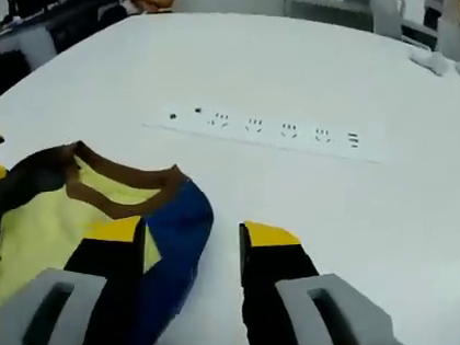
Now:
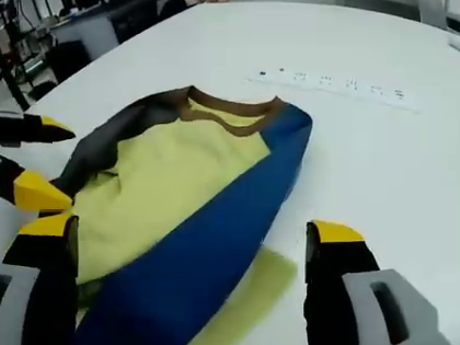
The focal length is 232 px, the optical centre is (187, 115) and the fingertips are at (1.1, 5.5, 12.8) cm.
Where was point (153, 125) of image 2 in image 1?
[40, 192]
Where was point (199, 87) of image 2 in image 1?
[91, 142]
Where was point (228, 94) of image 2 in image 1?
[123, 152]
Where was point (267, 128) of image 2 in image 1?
[158, 215]
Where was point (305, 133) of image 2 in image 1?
[202, 231]
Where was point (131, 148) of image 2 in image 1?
[17, 221]
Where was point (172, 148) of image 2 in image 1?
[53, 227]
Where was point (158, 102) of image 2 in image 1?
[44, 161]
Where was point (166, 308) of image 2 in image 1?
out of view
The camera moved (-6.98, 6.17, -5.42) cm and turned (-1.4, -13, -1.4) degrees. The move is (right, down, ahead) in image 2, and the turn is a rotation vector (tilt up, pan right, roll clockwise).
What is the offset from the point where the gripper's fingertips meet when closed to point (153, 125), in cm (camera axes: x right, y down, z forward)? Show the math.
In image 1: (40, 192)
Lens distortion: too large to triangulate
Depth ~ 29.2 cm
Right of the camera = (x - centre x) * depth / focal length = (153 - 187) * 29.2 / 232 = -4.3 cm
Down from the camera = (y - centre y) * depth / focal length = (125 - 115) * 29.2 / 232 = 1.3 cm
Offset = (right, down, depth) - fingertips = (-4.3, 1.3, 29.2) - (1.1, 5.5, 12.8) = (-5.4, -4.2, 16.4) cm
Would closing now pinch that exact spot? no
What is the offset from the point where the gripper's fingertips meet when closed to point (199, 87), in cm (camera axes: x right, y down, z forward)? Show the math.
In image 1: (91, 142)
Lens distortion: too large to triangulate
Depth ~ 36.6 cm
Right of the camera ~ 2.0 cm
Down from the camera ~ -4.6 cm
Offset = (right, down, depth) - fingertips = (2.0, -4.6, 36.6) - (1.1, 5.5, 12.8) = (0.9, -10.1, 23.8) cm
Would closing now pinch that exact spot? no
